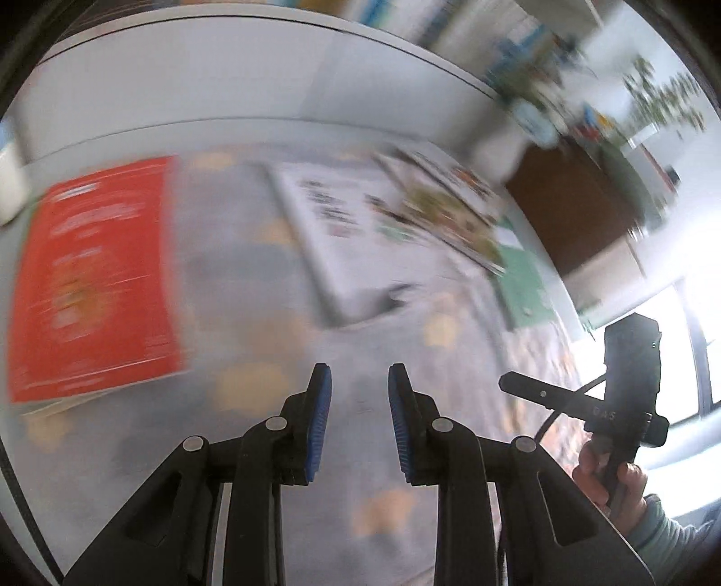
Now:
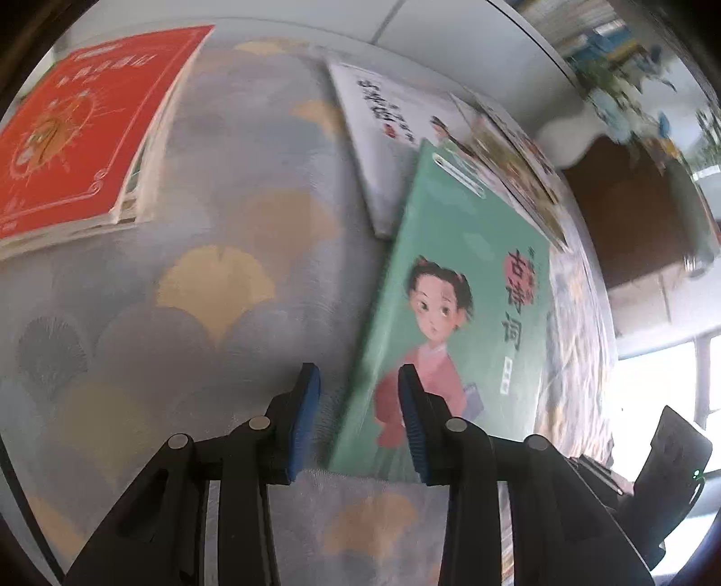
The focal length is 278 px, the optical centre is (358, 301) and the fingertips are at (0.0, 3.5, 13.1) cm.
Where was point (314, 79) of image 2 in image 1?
[264, 193]
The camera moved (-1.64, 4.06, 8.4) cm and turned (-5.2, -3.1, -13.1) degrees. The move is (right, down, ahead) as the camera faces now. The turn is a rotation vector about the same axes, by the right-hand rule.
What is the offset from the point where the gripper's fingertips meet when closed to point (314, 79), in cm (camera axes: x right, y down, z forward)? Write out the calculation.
Match in image 1: (264, 193)
Lens distortion: too large to triangulate
Estimated depth ≈ 19.8 cm
Right of the camera ≈ -4.2 cm
Down from the camera ≈ -20.9 cm
Offset = (right, down, depth) − fingertips = (-4.2, -20.9, 19.8) − (0.0, 3.5, 13.1) = (-4.2, -24.4, 6.7) cm
Is that point where the fingertips would close? no
